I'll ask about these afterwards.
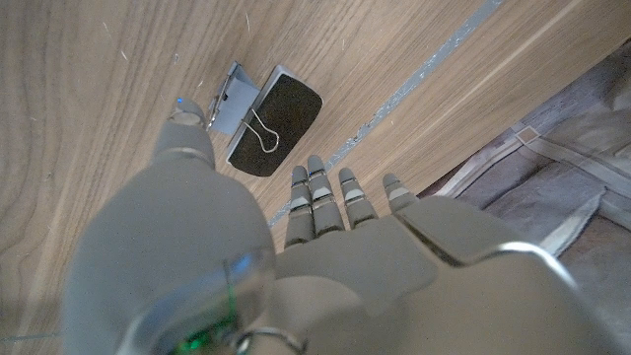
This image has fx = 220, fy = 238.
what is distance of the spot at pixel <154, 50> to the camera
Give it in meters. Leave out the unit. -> 0.170
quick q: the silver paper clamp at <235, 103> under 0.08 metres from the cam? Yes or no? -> No.
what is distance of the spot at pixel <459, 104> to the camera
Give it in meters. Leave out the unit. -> 0.321
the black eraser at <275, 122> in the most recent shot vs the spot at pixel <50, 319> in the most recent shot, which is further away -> spot at pixel <50, 319> in the most recent shot
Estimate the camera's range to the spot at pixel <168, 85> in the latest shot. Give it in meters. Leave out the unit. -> 0.189
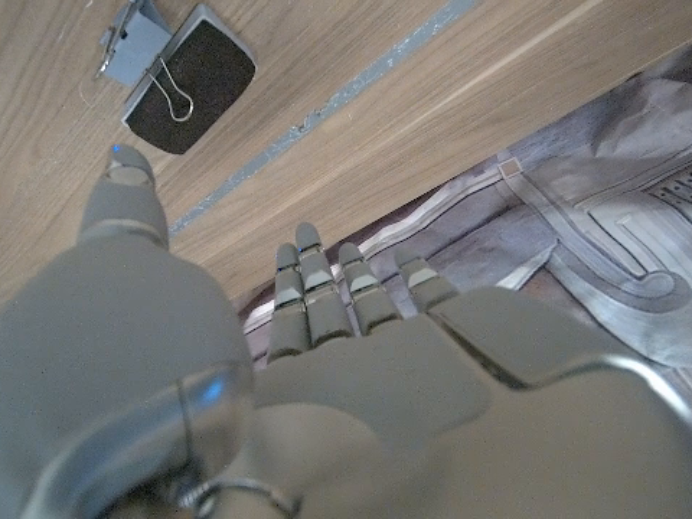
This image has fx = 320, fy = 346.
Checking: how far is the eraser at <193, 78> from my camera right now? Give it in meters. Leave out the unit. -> 0.232
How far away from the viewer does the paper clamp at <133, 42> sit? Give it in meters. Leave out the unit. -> 0.197
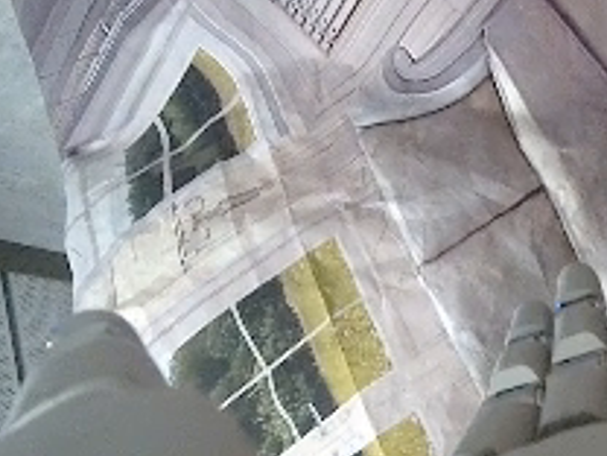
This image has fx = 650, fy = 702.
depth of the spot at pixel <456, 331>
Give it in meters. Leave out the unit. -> 0.603
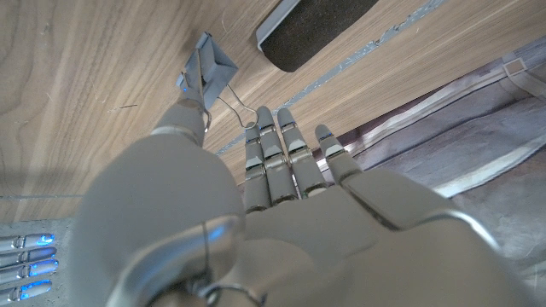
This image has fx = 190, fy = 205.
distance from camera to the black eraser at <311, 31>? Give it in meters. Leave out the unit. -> 0.170
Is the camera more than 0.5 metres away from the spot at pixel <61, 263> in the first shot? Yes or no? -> No.
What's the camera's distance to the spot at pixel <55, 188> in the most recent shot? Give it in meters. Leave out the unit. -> 0.385
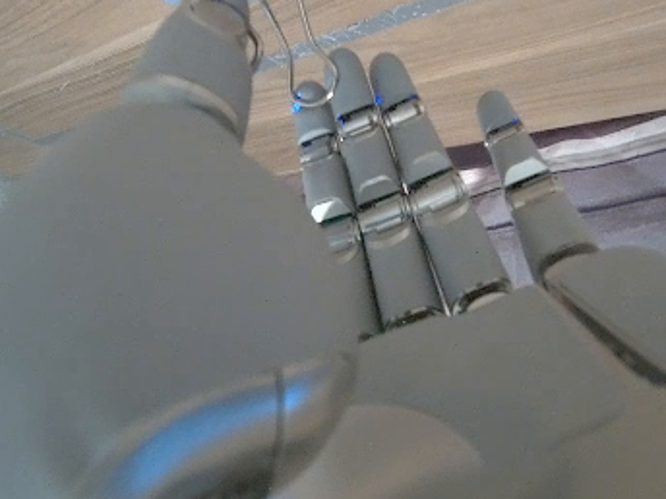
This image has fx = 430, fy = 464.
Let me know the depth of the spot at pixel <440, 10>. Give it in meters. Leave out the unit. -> 0.307
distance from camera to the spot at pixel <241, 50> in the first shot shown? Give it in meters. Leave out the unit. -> 0.188
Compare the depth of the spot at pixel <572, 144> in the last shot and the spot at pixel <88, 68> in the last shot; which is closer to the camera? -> spot at pixel <88, 68> in the last shot
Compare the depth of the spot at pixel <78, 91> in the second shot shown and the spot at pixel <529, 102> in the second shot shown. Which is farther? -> spot at pixel <529, 102> in the second shot shown
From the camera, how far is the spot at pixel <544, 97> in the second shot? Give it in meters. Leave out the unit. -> 0.450
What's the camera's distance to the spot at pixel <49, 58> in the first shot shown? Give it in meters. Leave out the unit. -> 0.155
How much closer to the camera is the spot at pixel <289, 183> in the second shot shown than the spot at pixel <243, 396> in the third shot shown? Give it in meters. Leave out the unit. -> 0.292
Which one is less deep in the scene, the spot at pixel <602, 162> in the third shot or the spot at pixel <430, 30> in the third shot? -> spot at pixel <602, 162> in the third shot
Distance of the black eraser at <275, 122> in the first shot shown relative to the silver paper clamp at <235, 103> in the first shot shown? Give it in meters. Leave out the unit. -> 0.041
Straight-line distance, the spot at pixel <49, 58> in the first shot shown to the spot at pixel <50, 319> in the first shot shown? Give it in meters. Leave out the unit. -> 0.480
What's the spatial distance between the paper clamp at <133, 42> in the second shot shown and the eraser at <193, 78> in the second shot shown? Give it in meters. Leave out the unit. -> 0.043
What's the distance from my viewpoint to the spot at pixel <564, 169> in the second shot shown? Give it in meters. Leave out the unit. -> 0.498
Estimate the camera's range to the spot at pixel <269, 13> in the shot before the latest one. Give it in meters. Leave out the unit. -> 0.178
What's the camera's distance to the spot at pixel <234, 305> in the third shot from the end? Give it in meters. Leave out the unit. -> 0.729
